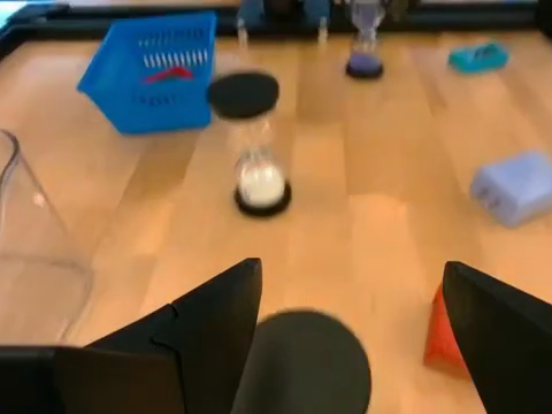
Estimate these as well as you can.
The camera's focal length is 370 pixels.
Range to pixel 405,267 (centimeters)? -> Roughly 24.9 centimeters.
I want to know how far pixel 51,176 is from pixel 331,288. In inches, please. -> Roughly 10.7 inches.
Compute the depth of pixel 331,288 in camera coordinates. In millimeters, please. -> Roughly 245 millimeters.
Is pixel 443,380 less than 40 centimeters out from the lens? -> Yes.
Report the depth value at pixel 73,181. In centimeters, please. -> Roughly 34.4 centimeters.
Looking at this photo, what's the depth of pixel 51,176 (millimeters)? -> Roughly 352 millimeters.
